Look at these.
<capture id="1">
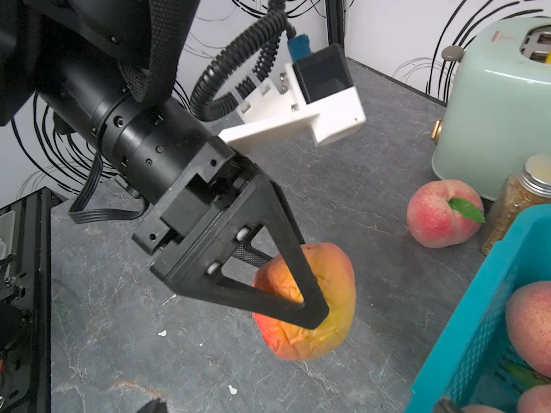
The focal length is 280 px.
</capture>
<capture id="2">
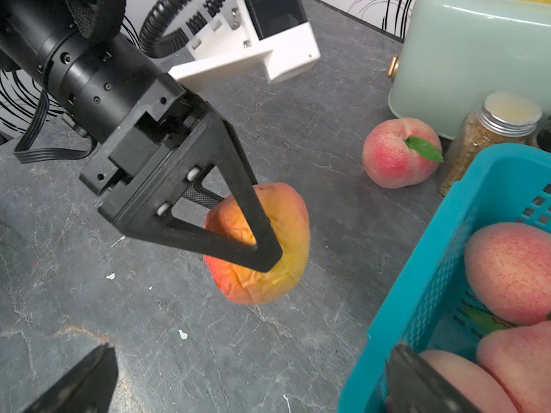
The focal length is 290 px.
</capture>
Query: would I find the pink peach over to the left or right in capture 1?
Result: Right
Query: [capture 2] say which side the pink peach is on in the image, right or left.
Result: Right
